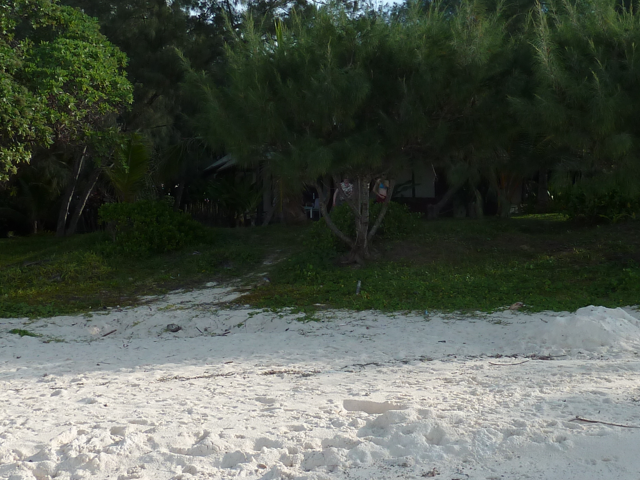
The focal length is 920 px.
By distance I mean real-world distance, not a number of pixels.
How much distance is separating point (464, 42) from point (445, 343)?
6.62 meters

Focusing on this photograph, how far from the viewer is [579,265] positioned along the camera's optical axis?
51.8 feet

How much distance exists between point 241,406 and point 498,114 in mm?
9866

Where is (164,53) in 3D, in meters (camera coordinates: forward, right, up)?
(22.60, -3.80, 4.59)

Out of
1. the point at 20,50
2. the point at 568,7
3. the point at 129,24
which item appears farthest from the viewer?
the point at 129,24

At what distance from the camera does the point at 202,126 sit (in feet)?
58.4

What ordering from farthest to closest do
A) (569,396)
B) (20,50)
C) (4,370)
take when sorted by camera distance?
(20,50)
(4,370)
(569,396)

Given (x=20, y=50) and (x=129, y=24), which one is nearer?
(x=20, y=50)

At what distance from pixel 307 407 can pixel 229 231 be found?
1409cm

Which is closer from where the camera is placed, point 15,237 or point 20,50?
point 20,50

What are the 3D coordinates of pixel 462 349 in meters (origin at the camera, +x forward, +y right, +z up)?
(10.18, 1.59, -1.22)

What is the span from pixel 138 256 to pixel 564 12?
9.48 m

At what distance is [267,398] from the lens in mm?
7782

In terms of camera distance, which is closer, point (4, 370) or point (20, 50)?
point (4, 370)

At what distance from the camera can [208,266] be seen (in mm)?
17694

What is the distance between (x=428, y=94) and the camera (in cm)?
1557

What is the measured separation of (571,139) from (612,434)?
30.4ft

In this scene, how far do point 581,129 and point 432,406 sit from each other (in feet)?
28.5

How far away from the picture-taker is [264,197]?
81.1ft

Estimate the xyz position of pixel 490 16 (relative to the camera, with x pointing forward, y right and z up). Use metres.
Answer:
(16.49, 3.11, 4.07)

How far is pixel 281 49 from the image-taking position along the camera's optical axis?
16082 mm

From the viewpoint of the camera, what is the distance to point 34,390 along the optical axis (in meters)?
8.60

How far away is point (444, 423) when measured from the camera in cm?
655
